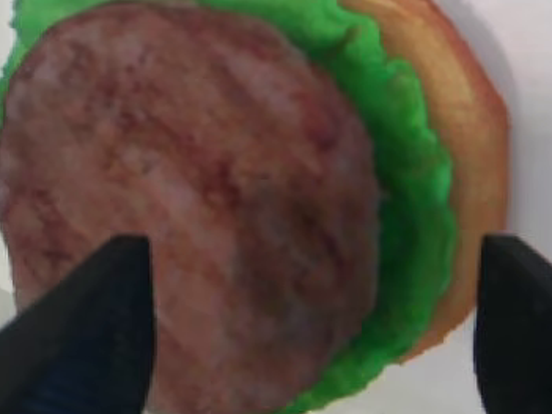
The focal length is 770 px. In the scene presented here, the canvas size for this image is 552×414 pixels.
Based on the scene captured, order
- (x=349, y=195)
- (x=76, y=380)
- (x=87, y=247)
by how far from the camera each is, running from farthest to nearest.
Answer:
(x=87, y=247) > (x=349, y=195) > (x=76, y=380)

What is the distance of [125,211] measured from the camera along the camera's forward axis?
15.1 centimetres

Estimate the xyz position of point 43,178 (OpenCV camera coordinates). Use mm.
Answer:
(-49, -6, 164)

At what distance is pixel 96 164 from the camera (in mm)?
153

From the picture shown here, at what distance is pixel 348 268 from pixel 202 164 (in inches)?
1.28

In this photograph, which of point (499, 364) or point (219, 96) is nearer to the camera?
point (499, 364)

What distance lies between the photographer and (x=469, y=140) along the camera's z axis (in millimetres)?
146

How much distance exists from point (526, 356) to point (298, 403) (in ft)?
0.28

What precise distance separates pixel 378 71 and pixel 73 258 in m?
0.07

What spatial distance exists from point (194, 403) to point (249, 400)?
1.2 cm

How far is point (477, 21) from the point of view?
0.513 ft

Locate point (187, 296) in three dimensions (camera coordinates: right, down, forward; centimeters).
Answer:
(-1.6, 1.6, 14.6)

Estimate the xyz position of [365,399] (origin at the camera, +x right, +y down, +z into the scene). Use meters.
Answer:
(0.023, 0.048, 0.199)

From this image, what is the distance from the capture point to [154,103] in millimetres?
145

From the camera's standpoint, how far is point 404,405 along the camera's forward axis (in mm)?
194

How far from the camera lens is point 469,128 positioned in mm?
145

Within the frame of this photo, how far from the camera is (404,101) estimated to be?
14.5 cm

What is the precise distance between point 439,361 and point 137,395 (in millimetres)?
89

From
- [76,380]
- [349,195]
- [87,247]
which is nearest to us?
[76,380]

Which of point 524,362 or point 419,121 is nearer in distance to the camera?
point 524,362

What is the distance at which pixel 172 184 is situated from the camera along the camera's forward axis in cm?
14.3
